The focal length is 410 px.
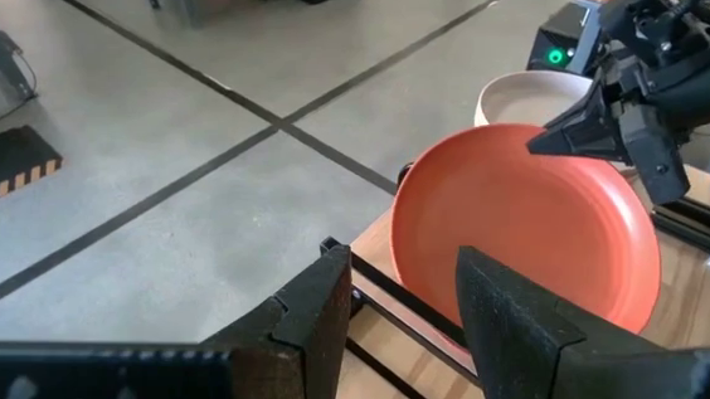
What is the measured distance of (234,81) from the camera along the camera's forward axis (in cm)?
261.9

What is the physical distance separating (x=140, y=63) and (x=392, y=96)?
173.0 centimetres

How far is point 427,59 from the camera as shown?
2861 millimetres

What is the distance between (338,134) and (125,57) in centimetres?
175.1

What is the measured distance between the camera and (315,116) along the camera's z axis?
92.40 inches

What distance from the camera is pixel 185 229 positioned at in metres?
1.74

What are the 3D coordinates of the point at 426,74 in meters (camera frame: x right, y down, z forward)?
(0.482, -0.841, 2.717)

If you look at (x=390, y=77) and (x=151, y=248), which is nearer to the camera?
(x=151, y=248)

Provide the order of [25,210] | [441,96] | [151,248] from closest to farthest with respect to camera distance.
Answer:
[151,248] < [25,210] < [441,96]

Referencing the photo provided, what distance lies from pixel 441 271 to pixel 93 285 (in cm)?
162.5

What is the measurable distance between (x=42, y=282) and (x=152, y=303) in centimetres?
45.8

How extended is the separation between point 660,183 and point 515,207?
129 mm

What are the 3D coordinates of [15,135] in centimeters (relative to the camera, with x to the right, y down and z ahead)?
(-180.0, -34.2, 221.4)

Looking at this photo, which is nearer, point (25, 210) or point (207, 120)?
point (25, 210)

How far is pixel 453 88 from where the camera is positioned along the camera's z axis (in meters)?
2.59

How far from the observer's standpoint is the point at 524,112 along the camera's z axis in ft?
1.60

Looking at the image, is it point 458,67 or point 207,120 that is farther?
point 458,67

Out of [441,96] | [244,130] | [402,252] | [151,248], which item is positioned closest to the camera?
[402,252]

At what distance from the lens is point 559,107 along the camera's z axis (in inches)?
19.55

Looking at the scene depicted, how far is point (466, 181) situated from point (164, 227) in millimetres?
1662

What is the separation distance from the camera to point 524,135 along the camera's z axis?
0.35 m

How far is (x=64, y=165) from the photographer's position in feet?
6.71

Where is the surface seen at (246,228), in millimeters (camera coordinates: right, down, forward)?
(-458, 122, 1745)
